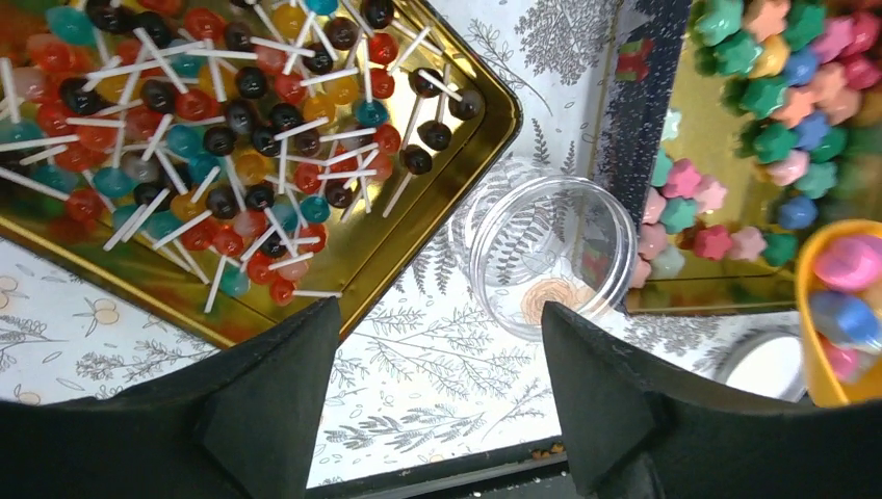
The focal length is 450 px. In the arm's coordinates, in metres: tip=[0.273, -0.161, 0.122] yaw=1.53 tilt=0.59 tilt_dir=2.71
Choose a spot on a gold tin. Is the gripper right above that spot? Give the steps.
Gold tin: at (374, 243)
Spot straight below the gripper: (401, 246)
Offset right in the picture ≈ -0.010 m
Offset up in the picture ≈ -0.008 m
Picture right, in the arm's axes = (cos(yaw), sin(yaw)) = (cos(1.53), sin(1.53)) = (0.041, 0.999)
Picture up, in the arm's axes = (-sin(yaw), cos(yaw)) = (-0.999, 0.041)
Move = offset right * picture right + offset up * picture up = -0.010 * (0.041, 0.999) + (-0.008) * (-0.999, 0.041) = (0.008, -0.010) m
Target = tip + move = (0.273, -0.161) + (0.008, -0.010) = (0.281, -0.171) m
Distance to move = sqrt(0.008^2 + (-0.010)^2) = 0.013 m
Lined up (within 0.02 m)? 0.013 < 0.02, so yes
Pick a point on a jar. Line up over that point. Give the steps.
Jar: at (543, 233)
Spot straight below the gripper: (401, 246)
Offset right in the picture ≈ 0.092 m
Offset up in the picture ≈ -0.010 m, after correcting for the viewing angle (in raw pixels, the point is above the landing spot)
Picture right, in the arm's axes = (cos(yaw), sin(yaw)) = (cos(1.53), sin(1.53)) = (0.041, 0.999)
Picture up, in the arm's axes = (-sin(yaw), cos(yaw)) = (-0.999, 0.041)
Move = offset right * picture right + offset up * picture up = 0.092 * (0.041, 0.999) + (-0.010) * (-0.999, 0.041) = (0.014, 0.091) m
Target = tip + move = (0.273, -0.161) + (0.014, 0.091) = (0.287, -0.070) m
Distance to move = sqrt(0.014^2 + 0.091^2) = 0.092 m
Already lined up (within 0.02 m)? 0.092 >= 0.02, so no
